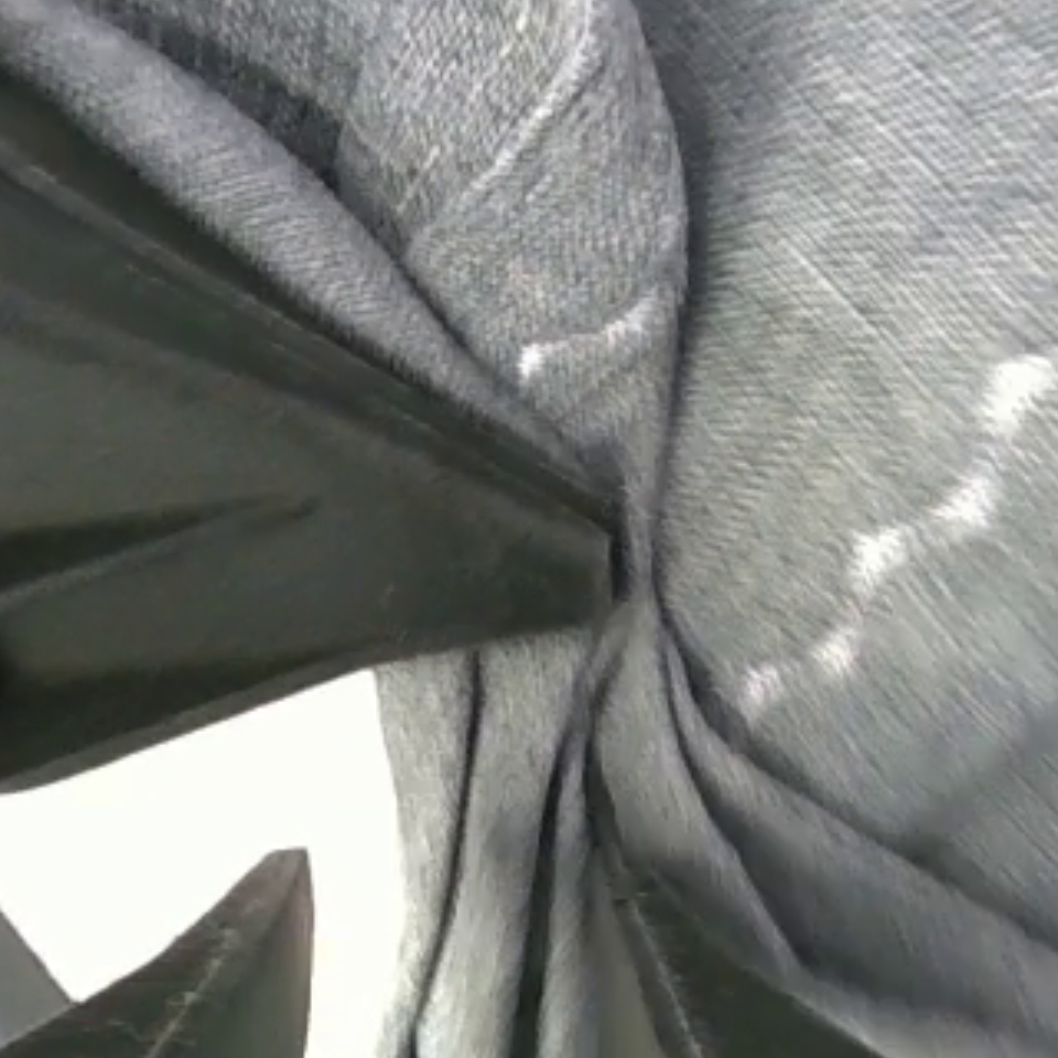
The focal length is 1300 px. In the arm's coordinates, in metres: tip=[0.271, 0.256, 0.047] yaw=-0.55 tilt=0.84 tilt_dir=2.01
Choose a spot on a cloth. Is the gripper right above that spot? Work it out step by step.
Cloth: at (1029, 302)
Going straight down, the gripper lands at: (579, 805)
Offset right in the picture ≈ 0.043 m
Offset up in the picture ≈ 0.064 m
Picture right, in the arm's axes = (cos(yaw), sin(yaw)) = (cos(-0.55), sin(-0.55)) = (0.853, -0.523)
Picture up, in the arm's axes = (-sin(yaw), cos(yaw)) = (0.523, 0.853)
Move = offset right * picture right + offset up * picture up = 0.043 * (0.853, -0.523) + 0.064 * (0.523, 0.853) = (0.070, 0.032) m
Goal = tip + move = (0.271, 0.256) + (0.070, 0.032) = (0.341, 0.288) m
Length of the move = sqrt(0.070^2 + 0.032^2) = 0.077 m
Lined up (within 0.02 m)? 0.077 >= 0.02, so no
